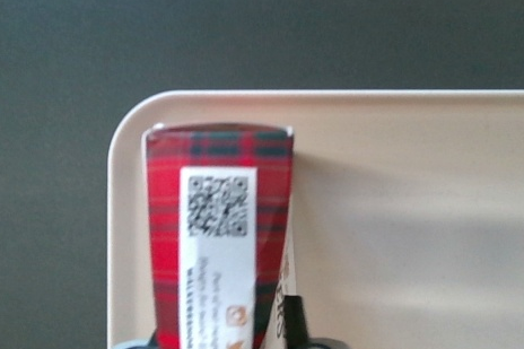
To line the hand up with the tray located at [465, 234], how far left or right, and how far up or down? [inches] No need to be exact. right by 4 inches, up by 1 inch
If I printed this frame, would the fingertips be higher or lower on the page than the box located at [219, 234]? lower
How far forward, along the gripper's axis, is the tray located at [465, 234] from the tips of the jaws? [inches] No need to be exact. 2 inches
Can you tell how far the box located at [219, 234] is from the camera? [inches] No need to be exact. 4 inches
